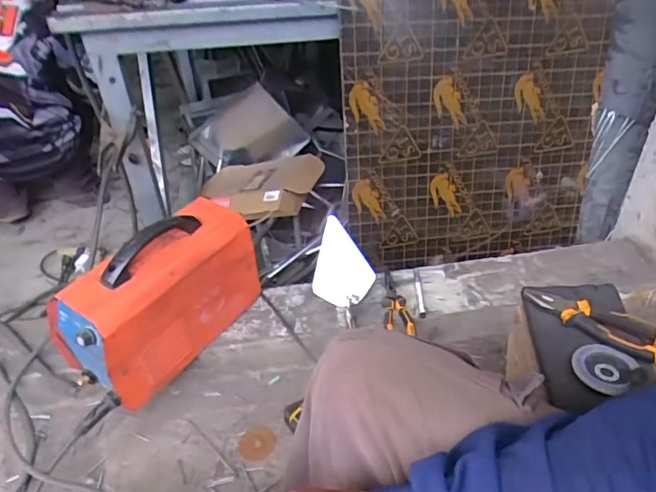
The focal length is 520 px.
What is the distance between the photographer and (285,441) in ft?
3.030

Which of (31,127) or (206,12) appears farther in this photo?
(31,127)

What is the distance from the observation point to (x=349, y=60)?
0.976 metres

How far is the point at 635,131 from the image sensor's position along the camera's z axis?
1.147 meters

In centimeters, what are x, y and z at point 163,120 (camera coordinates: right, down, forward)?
(-80.1, -61.5, 258.6)

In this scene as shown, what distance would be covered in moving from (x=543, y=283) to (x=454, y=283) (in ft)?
0.635

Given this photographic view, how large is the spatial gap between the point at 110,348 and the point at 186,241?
8.10 inches

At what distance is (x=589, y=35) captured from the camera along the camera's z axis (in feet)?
3.353

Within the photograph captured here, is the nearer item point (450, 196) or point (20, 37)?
point (450, 196)

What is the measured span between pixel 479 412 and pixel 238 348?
0.631 m

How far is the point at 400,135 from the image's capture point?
41.68 inches

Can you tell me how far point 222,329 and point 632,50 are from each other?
101.2cm

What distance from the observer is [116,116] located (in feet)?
3.375

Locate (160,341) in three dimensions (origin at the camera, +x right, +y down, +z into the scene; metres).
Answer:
(-0.270, 0.154, 0.852)

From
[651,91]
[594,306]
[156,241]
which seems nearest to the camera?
[594,306]

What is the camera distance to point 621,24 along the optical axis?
1014mm

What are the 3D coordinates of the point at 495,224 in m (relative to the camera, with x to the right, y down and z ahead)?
(0.388, -0.050, 1.183)

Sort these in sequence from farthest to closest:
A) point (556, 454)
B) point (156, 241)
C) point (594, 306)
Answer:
point (156, 241)
point (594, 306)
point (556, 454)

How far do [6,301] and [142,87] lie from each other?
32.42 inches

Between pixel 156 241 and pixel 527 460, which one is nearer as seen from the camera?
pixel 527 460

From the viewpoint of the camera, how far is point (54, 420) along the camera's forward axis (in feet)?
3.231

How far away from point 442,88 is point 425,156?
0.143m

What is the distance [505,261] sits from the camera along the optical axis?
3.688 feet
